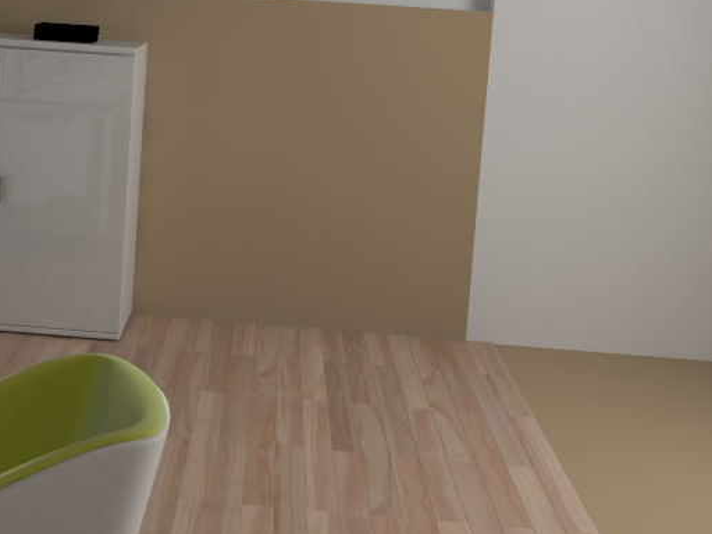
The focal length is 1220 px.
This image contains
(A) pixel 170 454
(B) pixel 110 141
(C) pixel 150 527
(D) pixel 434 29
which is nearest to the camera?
(C) pixel 150 527

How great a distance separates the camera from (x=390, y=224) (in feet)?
16.1

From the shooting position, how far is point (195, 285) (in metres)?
4.93

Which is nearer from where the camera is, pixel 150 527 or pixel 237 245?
pixel 150 527

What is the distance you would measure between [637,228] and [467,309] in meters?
0.73

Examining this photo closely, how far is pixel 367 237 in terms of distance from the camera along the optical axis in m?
4.92

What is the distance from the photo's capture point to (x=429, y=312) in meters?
5.01

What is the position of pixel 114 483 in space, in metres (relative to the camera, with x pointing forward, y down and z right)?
(1.65, 0.28, -0.32)

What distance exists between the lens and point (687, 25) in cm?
478

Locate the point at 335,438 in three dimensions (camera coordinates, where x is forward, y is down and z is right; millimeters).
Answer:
(3903, 517, -68)

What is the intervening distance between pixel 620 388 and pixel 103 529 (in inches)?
129

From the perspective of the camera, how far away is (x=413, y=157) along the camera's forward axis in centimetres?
485

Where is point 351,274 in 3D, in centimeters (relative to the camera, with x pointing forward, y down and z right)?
(495, 3, -2)

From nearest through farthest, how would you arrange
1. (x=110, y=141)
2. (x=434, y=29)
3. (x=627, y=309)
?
1. (x=110, y=141)
2. (x=434, y=29)
3. (x=627, y=309)

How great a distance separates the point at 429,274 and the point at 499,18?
1.04m

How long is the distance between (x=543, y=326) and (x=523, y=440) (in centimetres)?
106

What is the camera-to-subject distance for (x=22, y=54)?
430 cm

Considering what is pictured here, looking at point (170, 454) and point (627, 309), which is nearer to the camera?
point (170, 454)

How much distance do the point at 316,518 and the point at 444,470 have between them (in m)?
0.54

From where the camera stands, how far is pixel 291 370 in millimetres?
4475

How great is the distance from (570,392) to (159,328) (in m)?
1.54

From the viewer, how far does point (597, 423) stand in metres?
4.29
